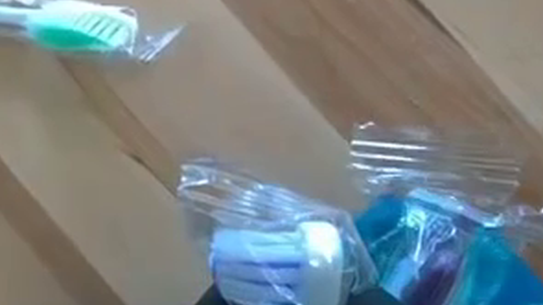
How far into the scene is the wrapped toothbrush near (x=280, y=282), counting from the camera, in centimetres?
8.3 centimetres
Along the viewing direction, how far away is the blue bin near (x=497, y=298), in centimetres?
17.4 centimetres
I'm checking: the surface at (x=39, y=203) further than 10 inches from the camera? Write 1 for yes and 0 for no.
0
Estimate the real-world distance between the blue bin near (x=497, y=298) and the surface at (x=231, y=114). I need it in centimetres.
9.5 centimetres
